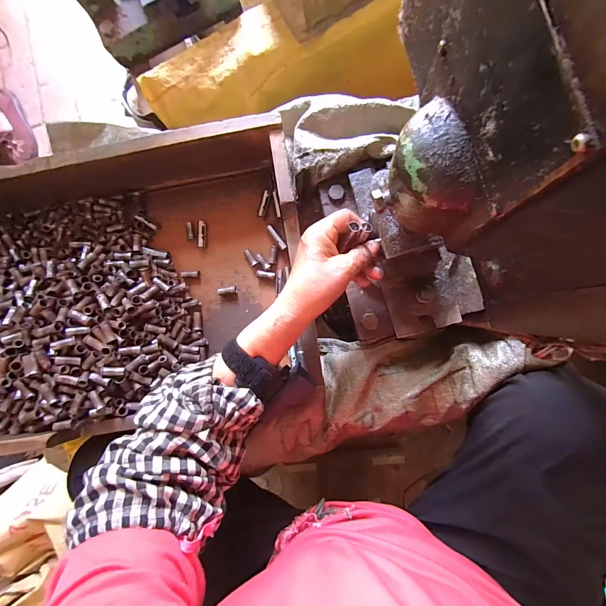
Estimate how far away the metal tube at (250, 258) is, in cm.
43.2
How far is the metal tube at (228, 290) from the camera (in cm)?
43.1
